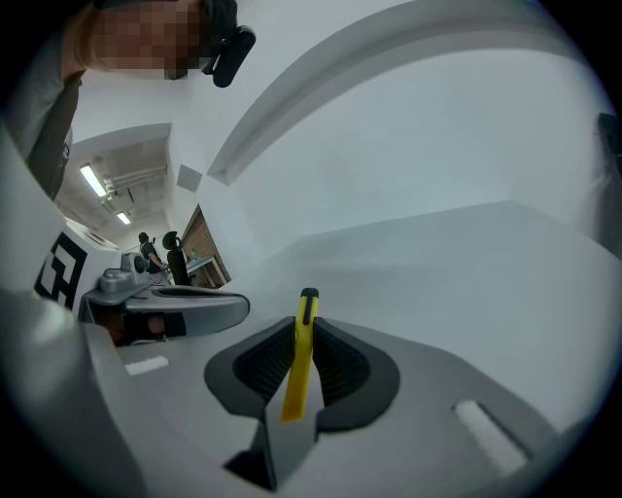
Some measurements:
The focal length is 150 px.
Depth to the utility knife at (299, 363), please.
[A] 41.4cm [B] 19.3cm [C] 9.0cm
C

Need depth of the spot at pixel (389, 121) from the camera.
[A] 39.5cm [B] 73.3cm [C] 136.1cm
A

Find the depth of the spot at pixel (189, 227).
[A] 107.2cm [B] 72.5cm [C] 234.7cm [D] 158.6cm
C

